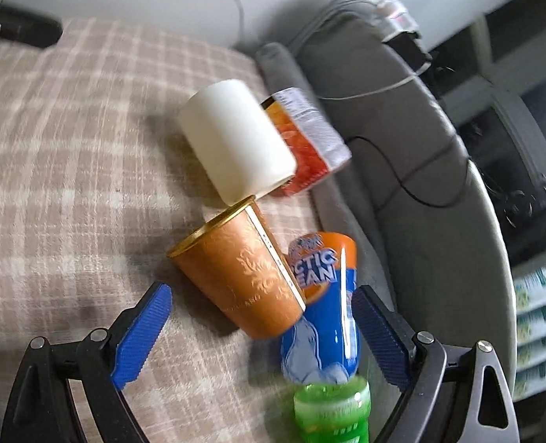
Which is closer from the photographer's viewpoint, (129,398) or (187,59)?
(129,398)

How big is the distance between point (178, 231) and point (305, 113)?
0.158 metres

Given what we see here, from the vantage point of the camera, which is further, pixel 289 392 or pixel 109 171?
pixel 289 392

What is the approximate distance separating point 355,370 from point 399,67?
347 mm

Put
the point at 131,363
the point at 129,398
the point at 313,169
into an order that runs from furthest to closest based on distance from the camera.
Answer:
1. the point at 313,169
2. the point at 129,398
3. the point at 131,363

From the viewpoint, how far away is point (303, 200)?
0.286 metres

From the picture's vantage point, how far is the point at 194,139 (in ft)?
0.602

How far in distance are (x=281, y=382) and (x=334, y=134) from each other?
0.236 meters

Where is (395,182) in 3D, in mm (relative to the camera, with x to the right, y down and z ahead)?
(147, -46, 261)

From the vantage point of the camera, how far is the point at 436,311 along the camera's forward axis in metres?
0.216

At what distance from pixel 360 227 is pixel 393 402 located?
21.7 centimetres

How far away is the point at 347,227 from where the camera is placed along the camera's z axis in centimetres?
26.3

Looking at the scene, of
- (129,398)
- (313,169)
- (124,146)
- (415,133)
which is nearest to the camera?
(129,398)

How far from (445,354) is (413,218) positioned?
0.222 meters

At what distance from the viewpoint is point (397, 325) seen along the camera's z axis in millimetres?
74

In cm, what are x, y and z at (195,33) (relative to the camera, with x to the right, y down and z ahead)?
(-13.8, -35.1, 33.3)

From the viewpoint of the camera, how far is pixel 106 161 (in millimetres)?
152

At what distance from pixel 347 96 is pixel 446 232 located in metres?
0.230

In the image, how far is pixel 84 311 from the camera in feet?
0.355

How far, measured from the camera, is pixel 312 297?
6.85 inches

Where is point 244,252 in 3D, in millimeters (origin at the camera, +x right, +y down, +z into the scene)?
(-15, 17, 130)

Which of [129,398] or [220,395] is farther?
[220,395]

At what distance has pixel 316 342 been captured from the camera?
153mm
